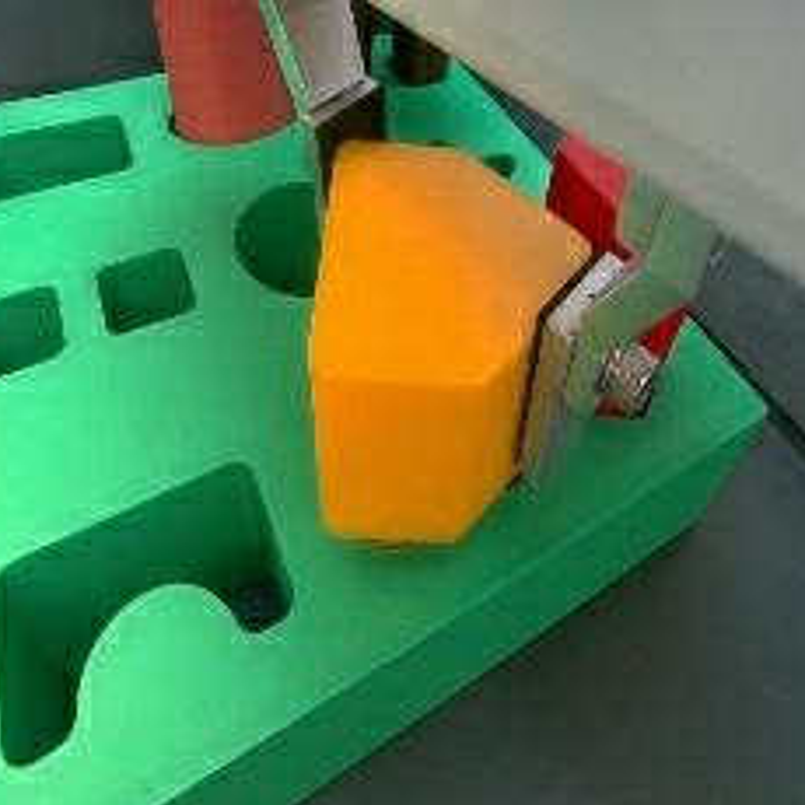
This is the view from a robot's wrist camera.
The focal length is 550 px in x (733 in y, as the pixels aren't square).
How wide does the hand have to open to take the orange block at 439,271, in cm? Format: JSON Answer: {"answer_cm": 4.4}
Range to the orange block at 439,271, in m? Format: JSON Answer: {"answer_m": 0.121}
